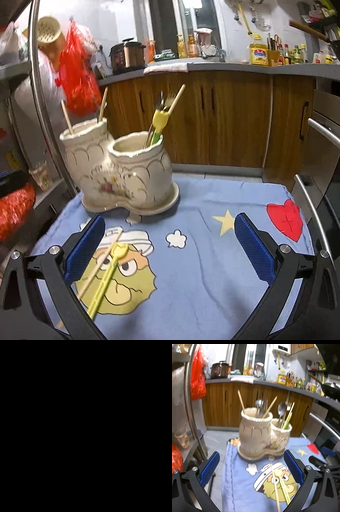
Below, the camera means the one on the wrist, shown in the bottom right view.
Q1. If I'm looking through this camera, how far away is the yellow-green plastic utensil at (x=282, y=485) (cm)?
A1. 17.9

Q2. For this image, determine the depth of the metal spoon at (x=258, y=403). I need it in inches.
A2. 9.4

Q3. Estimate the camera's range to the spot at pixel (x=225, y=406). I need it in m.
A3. 0.979

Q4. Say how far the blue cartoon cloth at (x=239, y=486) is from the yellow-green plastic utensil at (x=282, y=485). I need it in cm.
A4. 12.6

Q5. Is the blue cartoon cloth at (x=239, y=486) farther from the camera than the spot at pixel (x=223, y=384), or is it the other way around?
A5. spot at pixel (x=223, y=384)

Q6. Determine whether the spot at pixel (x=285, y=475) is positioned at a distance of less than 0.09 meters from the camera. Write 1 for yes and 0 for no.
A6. 0

